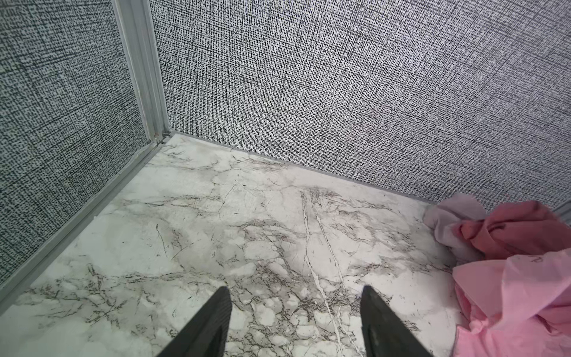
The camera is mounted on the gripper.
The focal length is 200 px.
Q1. what's the real distance the surface at x=196, y=188 to the surface at x=203, y=79
A rough figure will do.
A1. 237 millimeters

Q2. Would the surface at x=286, y=192 be more than 1000 millimeters from the camera in this shot? (Y/N)
A2. N

Q3. Which is the more faraway one, the surface at x=392, y=255 or the surface at x=324, y=127?
A3. The surface at x=324, y=127

